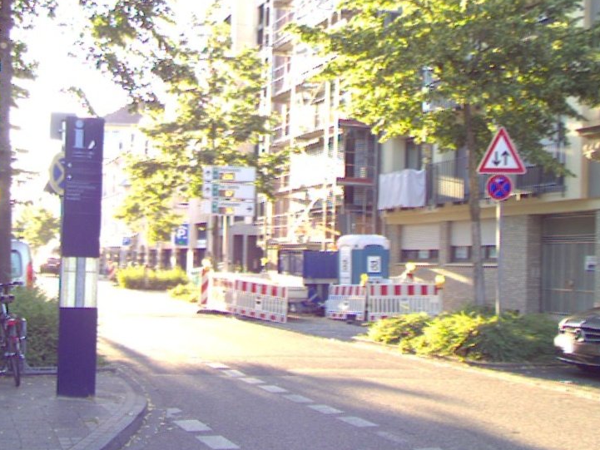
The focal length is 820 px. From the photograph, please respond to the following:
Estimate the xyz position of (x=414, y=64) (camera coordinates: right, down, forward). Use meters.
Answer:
(1.89, -2.62, 14.39)

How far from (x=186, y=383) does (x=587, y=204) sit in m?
15.0

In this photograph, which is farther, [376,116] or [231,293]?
[231,293]

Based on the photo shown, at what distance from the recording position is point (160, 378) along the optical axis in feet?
32.7

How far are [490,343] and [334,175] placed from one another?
653 inches

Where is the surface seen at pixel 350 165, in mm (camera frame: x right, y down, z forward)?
(1785, -2109, 31058)

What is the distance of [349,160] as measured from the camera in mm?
30999

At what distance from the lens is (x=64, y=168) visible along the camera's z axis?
8.20 metres

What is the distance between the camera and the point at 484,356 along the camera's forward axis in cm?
1332

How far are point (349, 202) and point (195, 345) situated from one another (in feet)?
59.0

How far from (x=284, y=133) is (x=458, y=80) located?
62.6 feet

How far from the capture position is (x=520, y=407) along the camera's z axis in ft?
30.2

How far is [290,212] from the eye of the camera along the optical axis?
35146 millimetres

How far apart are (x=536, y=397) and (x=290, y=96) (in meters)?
24.7

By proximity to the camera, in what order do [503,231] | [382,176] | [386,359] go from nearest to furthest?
1. [386,359]
2. [503,231]
3. [382,176]

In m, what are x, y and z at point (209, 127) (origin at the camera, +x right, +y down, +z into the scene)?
(-3.31, -3.37, 29.45)

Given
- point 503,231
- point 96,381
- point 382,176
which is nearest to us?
point 96,381

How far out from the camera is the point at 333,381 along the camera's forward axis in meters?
10.2

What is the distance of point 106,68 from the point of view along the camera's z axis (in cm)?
1474

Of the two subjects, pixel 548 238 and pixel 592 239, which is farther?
pixel 548 238

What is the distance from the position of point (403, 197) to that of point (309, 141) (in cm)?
692

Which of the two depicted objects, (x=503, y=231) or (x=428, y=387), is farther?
(x=503, y=231)

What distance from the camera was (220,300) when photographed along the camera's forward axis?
23326 mm
